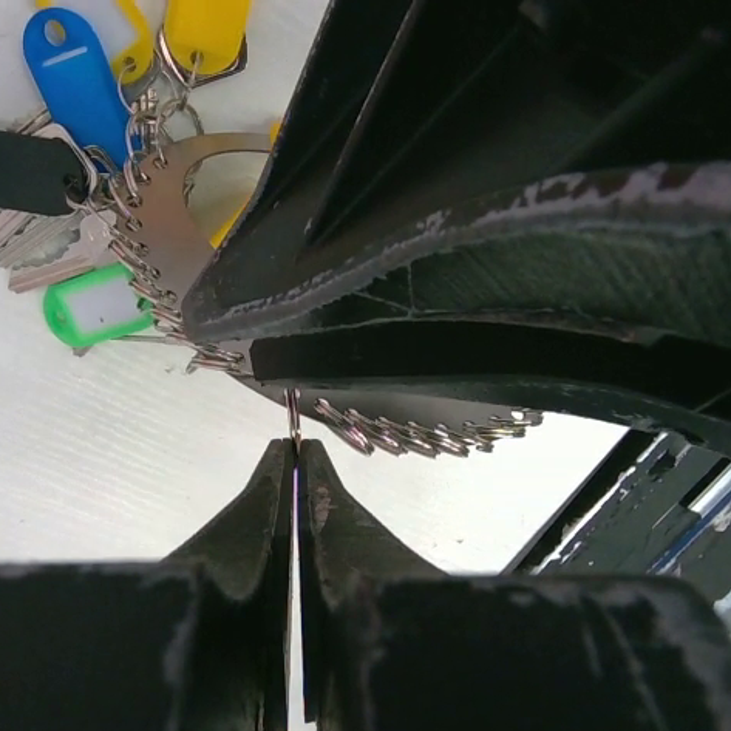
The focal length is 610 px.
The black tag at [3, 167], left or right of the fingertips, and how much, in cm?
Close to 8.5 cm left.

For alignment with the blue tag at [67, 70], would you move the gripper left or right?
The answer is left.

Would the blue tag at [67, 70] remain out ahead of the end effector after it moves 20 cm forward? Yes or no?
no

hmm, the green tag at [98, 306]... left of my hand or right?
Left!

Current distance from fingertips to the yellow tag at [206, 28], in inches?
It's 4.7 in.

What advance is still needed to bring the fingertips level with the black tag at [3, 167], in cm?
About 7.7 cm.

